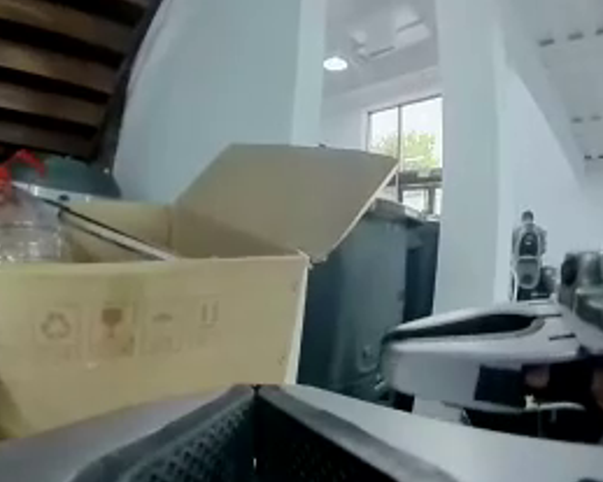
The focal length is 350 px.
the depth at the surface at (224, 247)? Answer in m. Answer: 0.724m
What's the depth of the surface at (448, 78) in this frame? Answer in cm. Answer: 150.1cm
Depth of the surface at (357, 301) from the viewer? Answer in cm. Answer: 112.0cm
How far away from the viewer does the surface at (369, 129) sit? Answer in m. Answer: 3.962m
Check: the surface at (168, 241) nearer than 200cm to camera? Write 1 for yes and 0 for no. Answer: 1
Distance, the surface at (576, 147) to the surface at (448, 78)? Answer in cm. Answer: 460.0cm
